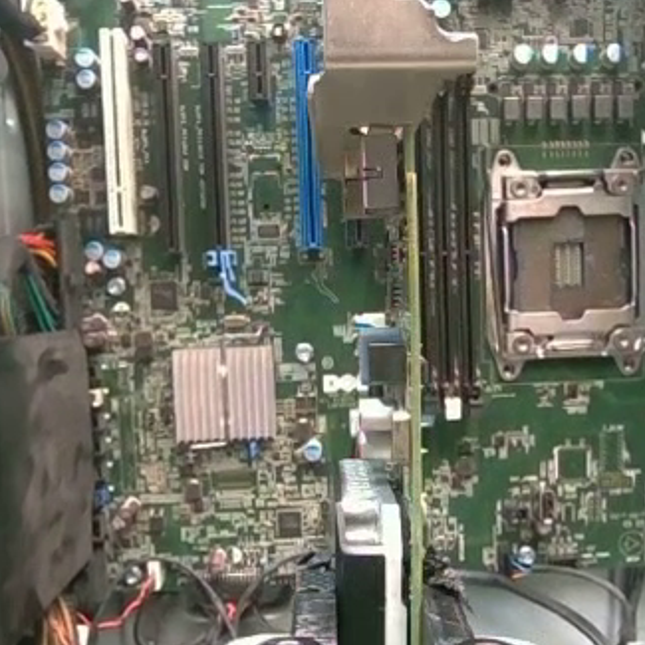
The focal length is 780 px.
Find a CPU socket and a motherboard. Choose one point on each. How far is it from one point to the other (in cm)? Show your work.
CPU socket: pixel (566, 233), depth ≈ 35.2 cm
Motherboard: pixel (566, 274), depth ≈ 35.3 cm
Difference across the image ≈ 1.9 cm
Depth difference = 35.3 - 35.2 = 0.1 cm
Total distance = √(difference across the image² + depth difference²) = √(1.9² + 0.1²) = 1.9 cm
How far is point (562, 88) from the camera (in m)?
0.348
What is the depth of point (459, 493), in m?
0.362
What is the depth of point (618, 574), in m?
0.377
